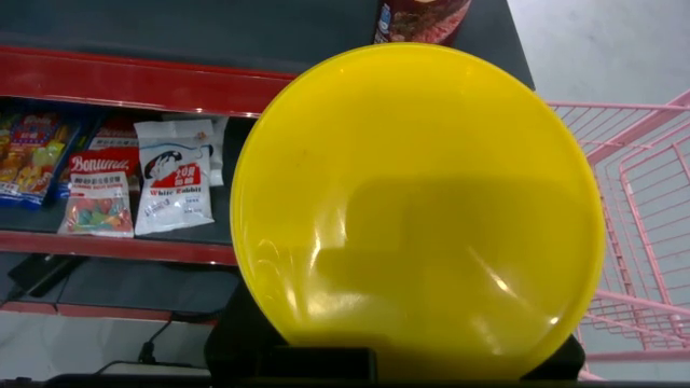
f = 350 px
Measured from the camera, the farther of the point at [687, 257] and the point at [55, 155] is the point at [687, 257].
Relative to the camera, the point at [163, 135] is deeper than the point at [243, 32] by 380 millimetres.
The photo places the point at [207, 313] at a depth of 981 millimetres.
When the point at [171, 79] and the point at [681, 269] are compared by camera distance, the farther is the point at [681, 269].
